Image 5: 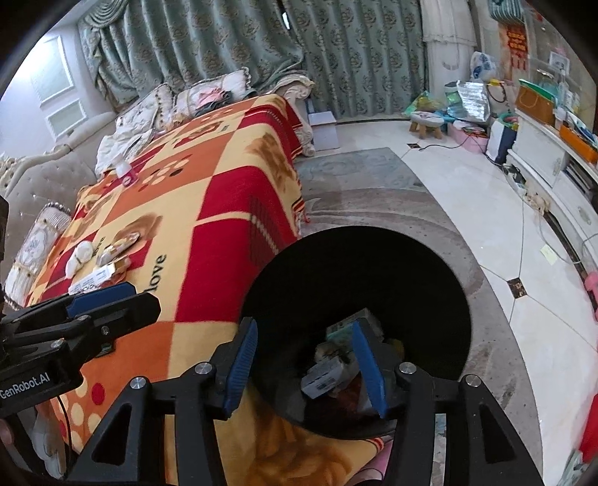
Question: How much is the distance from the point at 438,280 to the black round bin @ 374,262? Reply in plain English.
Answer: distance from the point at 438,280 to the black round bin @ 374,262 is roughly 77 mm

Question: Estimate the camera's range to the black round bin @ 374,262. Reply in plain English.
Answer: The range from the camera to the black round bin @ 374,262 is 250 mm.

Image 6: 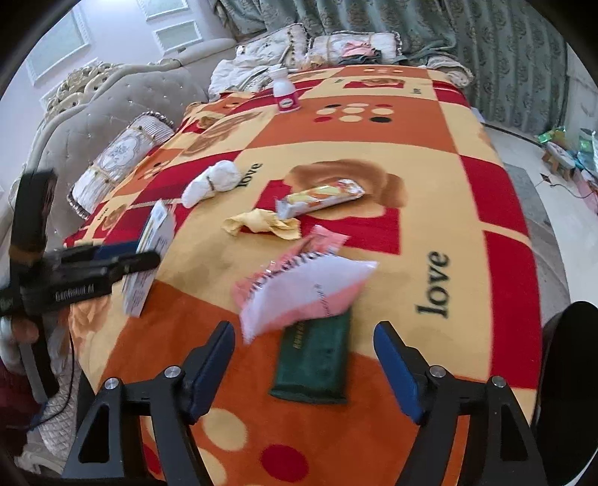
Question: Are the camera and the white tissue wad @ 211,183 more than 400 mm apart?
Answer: no

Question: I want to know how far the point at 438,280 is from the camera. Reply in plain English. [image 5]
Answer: The scene depth at the point at 438,280 is 194 mm.

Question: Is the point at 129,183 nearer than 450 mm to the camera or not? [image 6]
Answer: no

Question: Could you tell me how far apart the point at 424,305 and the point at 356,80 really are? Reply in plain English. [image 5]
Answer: Straight-line distance, the point at 424,305 to the point at 356,80: 2114 mm.

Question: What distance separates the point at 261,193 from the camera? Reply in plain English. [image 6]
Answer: Relative to the camera, the point at 261,193 sits at a depth of 266 mm.

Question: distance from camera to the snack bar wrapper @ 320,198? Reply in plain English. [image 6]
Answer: Measured from the camera, the snack bar wrapper @ 320,198 is 212 mm away.

